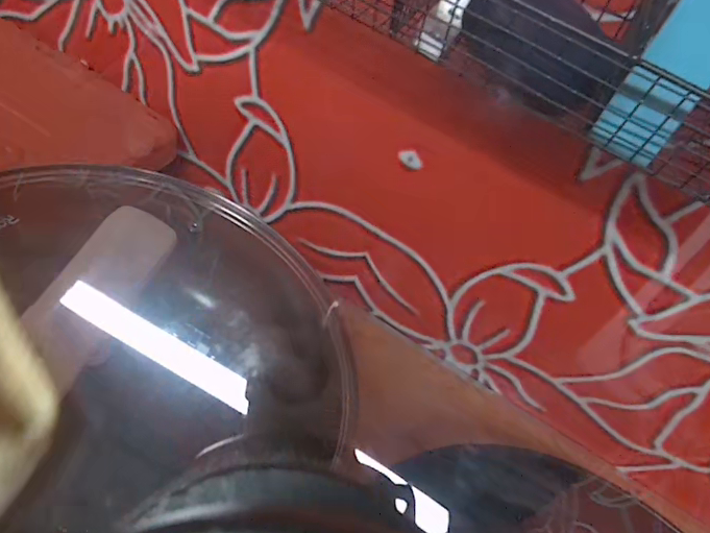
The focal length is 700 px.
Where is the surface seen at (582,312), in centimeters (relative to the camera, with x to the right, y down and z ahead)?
(17.6, 3.5, 58.8)

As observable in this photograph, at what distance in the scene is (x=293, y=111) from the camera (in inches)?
23.77

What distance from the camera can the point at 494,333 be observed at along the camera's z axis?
62.5 cm

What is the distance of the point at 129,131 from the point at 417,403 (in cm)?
33.6

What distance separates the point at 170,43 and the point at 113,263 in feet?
1.040

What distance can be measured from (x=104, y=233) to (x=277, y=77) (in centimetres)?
27.0

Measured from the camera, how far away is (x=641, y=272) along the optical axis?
55.7 centimetres

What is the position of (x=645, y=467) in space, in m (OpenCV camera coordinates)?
(0.242, 0.161, 0.628)

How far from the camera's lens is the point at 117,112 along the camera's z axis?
2.047 feet

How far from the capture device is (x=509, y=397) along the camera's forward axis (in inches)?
25.11

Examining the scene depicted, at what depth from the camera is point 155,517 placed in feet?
0.231

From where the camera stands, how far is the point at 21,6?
0.659 m

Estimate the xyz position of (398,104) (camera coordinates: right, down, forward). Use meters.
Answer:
(0.030, -0.119, 0.570)

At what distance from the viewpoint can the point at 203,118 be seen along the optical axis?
638 millimetres

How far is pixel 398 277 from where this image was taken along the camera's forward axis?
63.6 centimetres
